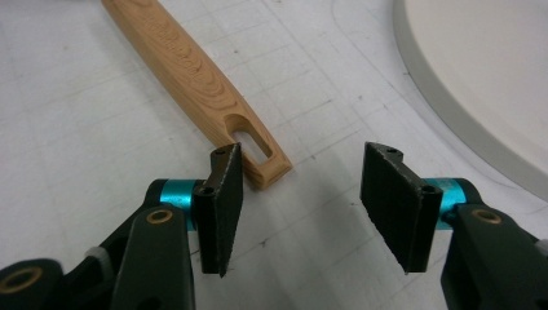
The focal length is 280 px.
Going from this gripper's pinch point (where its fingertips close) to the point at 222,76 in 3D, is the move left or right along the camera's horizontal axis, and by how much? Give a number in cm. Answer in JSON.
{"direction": "left", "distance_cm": 2.9}

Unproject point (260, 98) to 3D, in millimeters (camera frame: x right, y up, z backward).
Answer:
(-6, 26, -129)

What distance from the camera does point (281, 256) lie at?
10.1 centimetres

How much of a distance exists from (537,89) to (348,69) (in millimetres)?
83

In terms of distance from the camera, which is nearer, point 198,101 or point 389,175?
point 389,175

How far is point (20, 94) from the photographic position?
0.401ft

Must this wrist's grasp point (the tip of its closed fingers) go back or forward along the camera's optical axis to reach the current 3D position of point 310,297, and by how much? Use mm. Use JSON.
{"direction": "back", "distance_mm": 17}

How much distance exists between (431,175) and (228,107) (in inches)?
3.48

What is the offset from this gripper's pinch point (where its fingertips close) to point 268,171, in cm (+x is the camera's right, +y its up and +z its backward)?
(-1.1, 0.1, 1.4)

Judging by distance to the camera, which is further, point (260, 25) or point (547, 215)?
point (260, 25)

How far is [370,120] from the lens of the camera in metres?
0.13

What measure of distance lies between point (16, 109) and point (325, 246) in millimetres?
140

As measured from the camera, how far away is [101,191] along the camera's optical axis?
106 mm

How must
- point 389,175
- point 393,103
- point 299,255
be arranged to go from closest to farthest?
point 389,175, point 299,255, point 393,103

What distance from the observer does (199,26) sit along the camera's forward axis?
14.6cm

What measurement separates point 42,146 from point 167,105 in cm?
5.1

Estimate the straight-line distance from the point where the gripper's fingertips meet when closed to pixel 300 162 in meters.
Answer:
0.006

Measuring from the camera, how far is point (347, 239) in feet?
0.34

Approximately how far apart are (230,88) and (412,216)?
3.09 inches

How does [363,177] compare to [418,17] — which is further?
[418,17]

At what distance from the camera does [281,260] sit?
100 millimetres

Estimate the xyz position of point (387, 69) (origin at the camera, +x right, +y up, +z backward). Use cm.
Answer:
(5.7, 4.3, -14.1)

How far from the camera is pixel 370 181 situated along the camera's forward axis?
0.286 feet

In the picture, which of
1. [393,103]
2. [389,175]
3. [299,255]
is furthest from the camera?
[393,103]

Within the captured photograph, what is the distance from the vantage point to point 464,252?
5.6 centimetres

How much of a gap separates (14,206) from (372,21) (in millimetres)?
185

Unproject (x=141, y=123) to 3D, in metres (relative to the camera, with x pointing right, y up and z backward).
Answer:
(-0.056, 0.013, -0.120)
